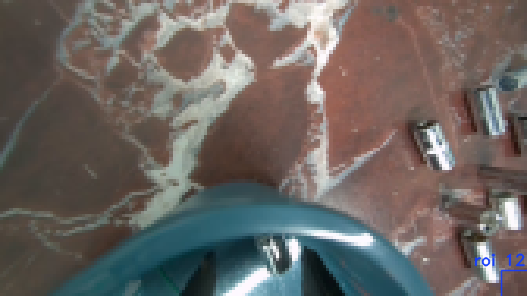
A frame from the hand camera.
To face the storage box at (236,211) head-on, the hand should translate 5 mm to the left and 57 mm up.
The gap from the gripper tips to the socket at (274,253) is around 7 mm.
